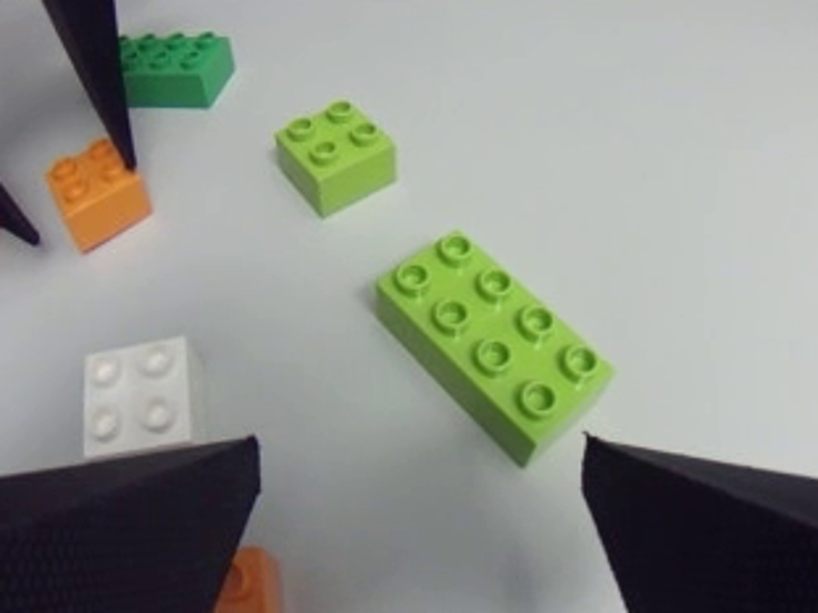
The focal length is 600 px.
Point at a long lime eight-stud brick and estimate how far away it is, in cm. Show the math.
Position in the image: (501, 353)
Endpoints: (408, 258), (572, 422)
Size in pixels = sqrt((572 - 408)**2 + (422 - 258)**2) = 232 px
Real size ~ 6.3 cm
Distance from the camera = focal length * real size / size in pixels = 600 * 6.3 / 232 = 16.3 cm
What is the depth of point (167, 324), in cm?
17.8
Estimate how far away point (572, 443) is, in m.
0.160
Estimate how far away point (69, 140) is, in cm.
23.1
